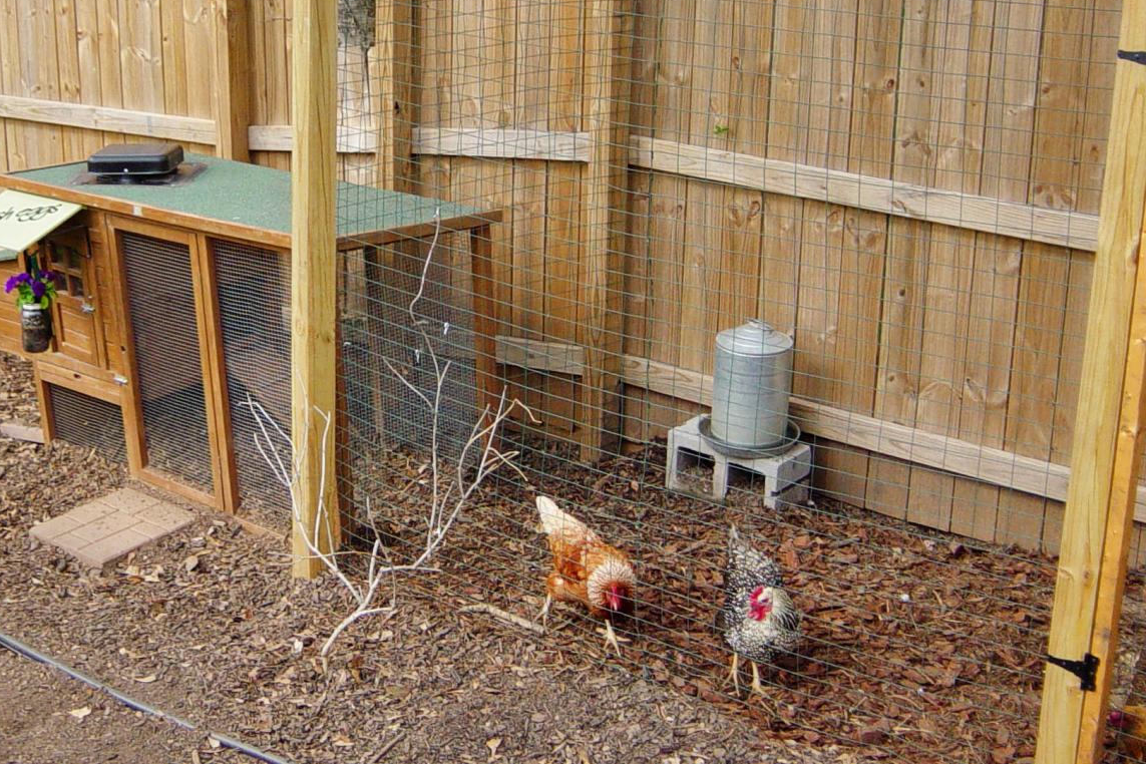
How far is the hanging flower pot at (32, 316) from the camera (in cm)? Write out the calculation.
Opposite edges: (23, 271), (46, 351)
Real span ≈ 33.4 cm
Apparent span = sqrt((46 - 23)^2 + (351 - 271)^2) = 83 px
Focal length ≈ 1250 px
Depth = focal length * real span / apparent span = 1250 * 33.4 / 83 = 503.0 cm
